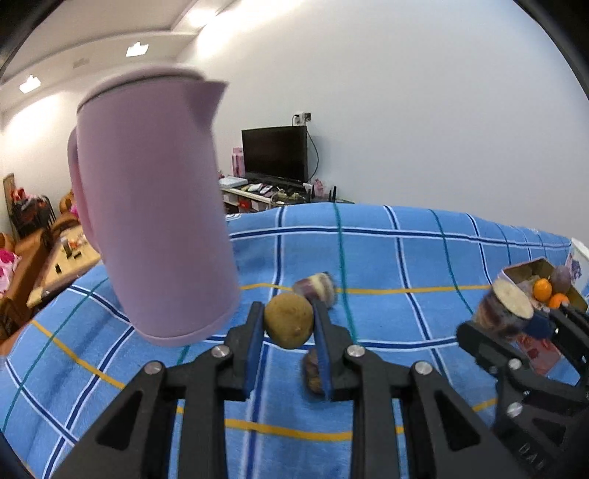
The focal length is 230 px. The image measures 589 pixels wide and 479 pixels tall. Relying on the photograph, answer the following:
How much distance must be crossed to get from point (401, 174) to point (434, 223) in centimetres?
114.8

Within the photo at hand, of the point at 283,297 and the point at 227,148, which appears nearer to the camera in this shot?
the point at 283,297

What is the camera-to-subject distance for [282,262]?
276mm

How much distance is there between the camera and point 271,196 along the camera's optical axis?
1664 mm

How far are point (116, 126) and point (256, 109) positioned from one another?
2.209m

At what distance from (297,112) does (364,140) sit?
0.642 m

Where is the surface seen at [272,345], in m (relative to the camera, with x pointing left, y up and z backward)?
(0.014, -0.081, -0.184)

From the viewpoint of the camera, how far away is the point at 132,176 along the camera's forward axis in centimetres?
11.6

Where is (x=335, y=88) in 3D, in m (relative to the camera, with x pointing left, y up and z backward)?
(-0.334, 1.150, -1.259)

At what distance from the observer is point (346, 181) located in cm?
153.2

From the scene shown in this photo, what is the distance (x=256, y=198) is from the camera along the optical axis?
68.04 inches

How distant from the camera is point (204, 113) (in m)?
0.133

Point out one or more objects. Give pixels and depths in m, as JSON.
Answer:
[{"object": "blue checked cloth", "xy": [405, 265], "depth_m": 0.257}]

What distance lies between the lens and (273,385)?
148 mm

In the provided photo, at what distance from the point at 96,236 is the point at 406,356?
0.930 ft

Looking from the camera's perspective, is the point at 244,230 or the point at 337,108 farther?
the point at 337,108

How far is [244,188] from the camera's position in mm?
1918

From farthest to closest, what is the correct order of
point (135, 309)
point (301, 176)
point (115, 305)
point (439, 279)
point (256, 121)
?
point (256, 121), point (301, 176), point (439, 279), point (115, 305), point (135, 309)
